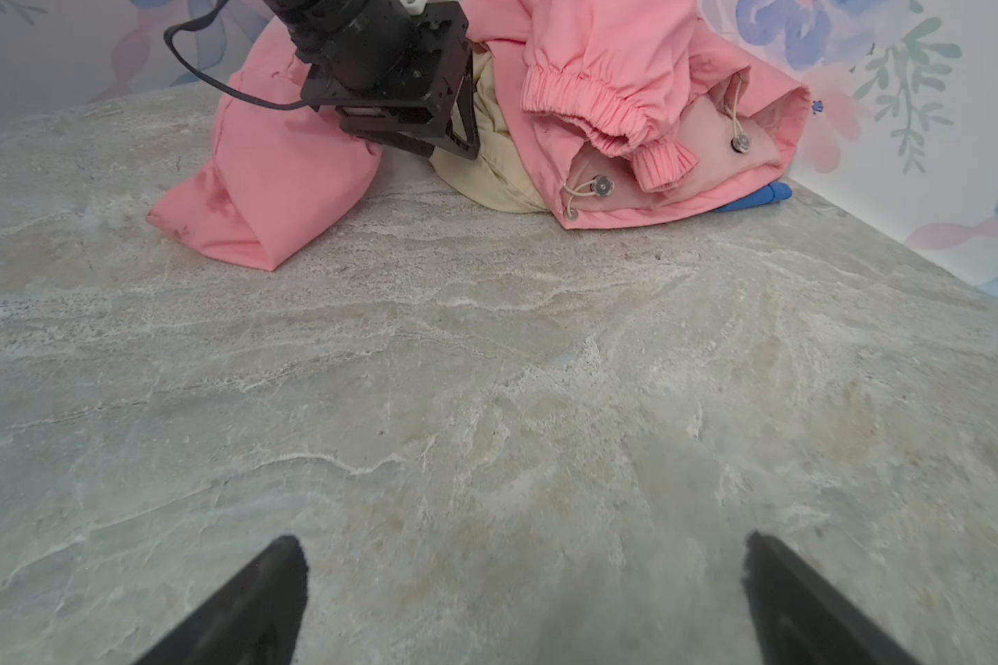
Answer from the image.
Am I to the right of the cloth at [490, 179], meaning I should slide left? -> yes
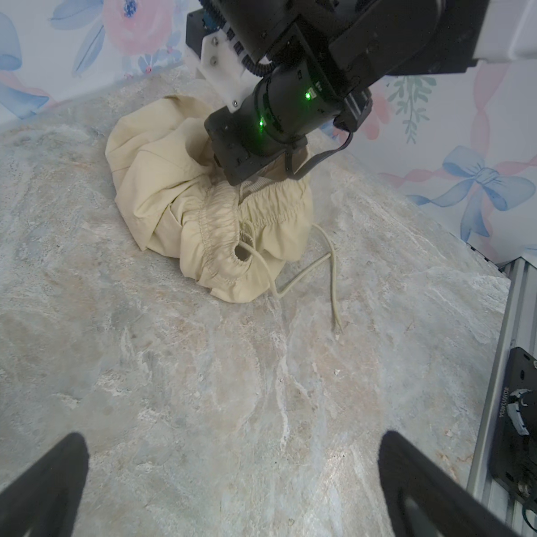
Am I to the right of the cloth at [188, 217], meaning I should slide left? -> yes
